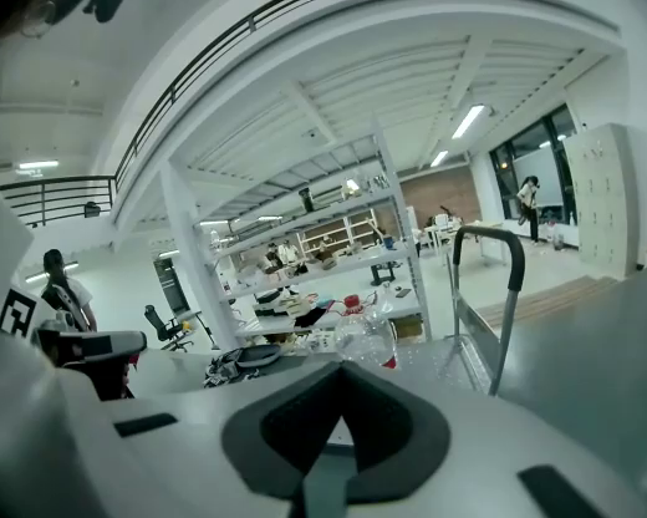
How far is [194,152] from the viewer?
208.8 centimetres

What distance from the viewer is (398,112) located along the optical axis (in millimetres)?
2351

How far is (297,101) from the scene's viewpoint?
163.9cm

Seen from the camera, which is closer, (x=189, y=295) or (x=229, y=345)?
(x=229, y=345)

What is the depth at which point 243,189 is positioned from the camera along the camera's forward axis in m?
1.478

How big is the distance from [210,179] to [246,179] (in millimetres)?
875

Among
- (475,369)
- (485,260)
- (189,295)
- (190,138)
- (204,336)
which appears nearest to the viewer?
(475,369)

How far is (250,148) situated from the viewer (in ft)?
8.310

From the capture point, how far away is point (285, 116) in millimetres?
2054

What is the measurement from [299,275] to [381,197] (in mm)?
843

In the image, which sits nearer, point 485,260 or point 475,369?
point 475,369

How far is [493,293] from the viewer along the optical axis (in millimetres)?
1879

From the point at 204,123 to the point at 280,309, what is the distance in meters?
2.003

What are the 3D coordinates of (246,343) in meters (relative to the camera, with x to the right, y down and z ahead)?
(-0.936, 0.993, 2.071)

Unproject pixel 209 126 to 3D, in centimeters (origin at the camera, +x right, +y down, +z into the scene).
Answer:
(-112.3, -129.2, 150.9)

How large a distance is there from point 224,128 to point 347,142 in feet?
5.614

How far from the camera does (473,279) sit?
246.6 centimetres

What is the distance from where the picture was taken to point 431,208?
4771mm

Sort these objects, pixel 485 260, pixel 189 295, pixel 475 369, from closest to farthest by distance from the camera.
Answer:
pixel 475 369 → pixel 485 260 → pixel 189 295

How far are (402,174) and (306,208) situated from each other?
4639mm

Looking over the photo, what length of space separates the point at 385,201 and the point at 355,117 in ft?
5.612

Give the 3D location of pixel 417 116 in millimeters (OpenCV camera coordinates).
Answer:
(1483, -2392, 2488)
